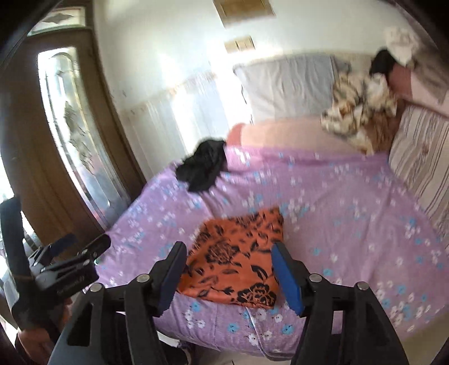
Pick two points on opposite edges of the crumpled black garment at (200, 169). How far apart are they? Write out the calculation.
Actual span ≈ 30.1 cm
Endpoints: (187, 184), (226, 144)
Span in the image = √((226 − 187)² + (184 − 144)²) = 56 px
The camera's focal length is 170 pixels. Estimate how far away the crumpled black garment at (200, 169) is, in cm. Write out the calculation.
Depth = focal length × actual span ÷ span in the image = 170 × 30.1 ÷ 56 = 91.4 cm
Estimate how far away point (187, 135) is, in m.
1.184
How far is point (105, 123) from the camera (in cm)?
99.4
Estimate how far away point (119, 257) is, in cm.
53.3
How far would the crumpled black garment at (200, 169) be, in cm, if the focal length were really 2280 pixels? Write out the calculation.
Depth = focal length × actual span ÷ span in the image = 2280 × 30.1 ÷ 56 = 1225.5 cm
